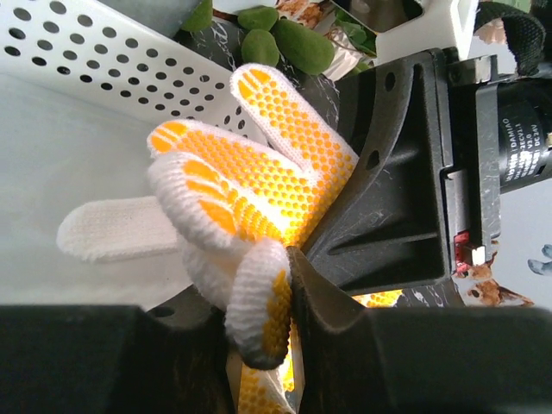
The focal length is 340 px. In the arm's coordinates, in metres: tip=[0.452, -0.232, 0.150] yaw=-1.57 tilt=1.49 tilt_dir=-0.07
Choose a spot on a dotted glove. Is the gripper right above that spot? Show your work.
Dotted glove: pixel (250, 190)
Spot straight below the gripper: (139, 315)
Offset right in the image ~ -0.020 m, ignoring height (the point only appears right of the landing spot because of the viewpoint)
Offset up in the image ~ 0.018 m
Image right, in the arm's axes = (cos(yaw), sin(yaw)) = (cos(-1.57), sin(-1.57)) = (0.001, -1.000)
Image up, in the arm's axes = (-sin(yaw), cos(yaw)) = (1.000, 0.001)
Move = offset right * image right + offset up * image up = -0.020 * (0.001, -1.000) + 0.018 * (1.000, 0.001) = (0.018, 0.020) m
New position = tip + move = (0.452, -0.232) + (0.018, 0.020) = (0.470, -0.212) m
Length of the move = sqrt(0.018**2 + 0.020**2) = 0.027 m
Lined up (within 0.02 m)? 0.027 >= 0.02, so no
